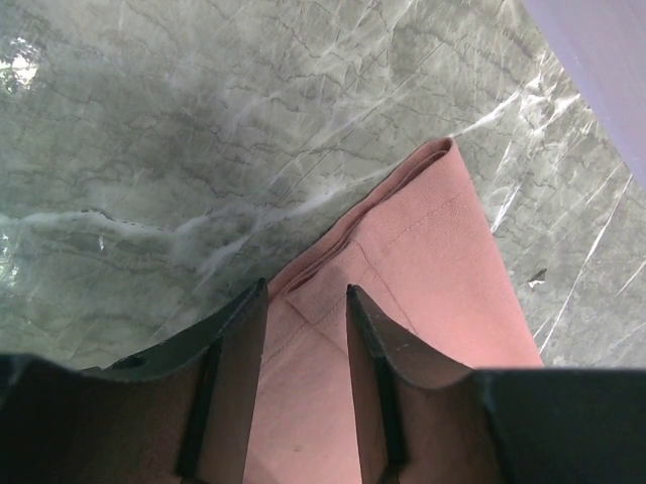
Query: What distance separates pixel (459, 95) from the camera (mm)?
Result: Depth: 168 mm.
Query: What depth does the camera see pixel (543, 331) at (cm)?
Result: Somewhere near 25.8 cm.
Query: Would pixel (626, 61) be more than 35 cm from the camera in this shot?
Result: no
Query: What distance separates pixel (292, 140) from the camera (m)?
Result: Its depth is about 0.141 m.
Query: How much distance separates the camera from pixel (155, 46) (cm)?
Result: 11.3 cm.
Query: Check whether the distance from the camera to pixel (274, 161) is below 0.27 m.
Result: yes
